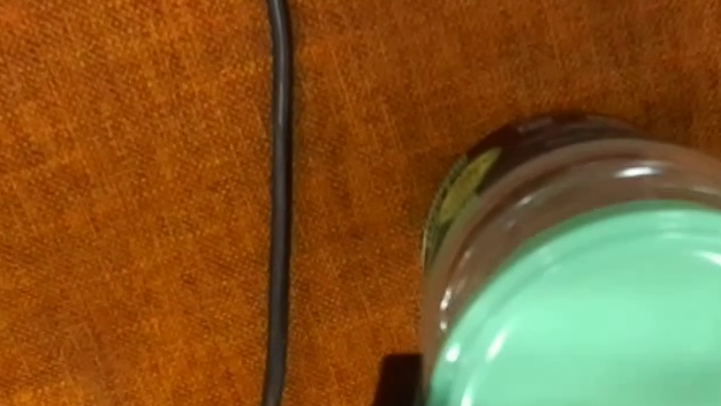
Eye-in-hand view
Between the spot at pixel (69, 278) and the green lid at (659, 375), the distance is 7.6 in.
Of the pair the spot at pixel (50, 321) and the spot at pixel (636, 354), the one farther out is the spot at pixel (50, 321).
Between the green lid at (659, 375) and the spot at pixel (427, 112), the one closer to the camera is the green lid at (659, 375).
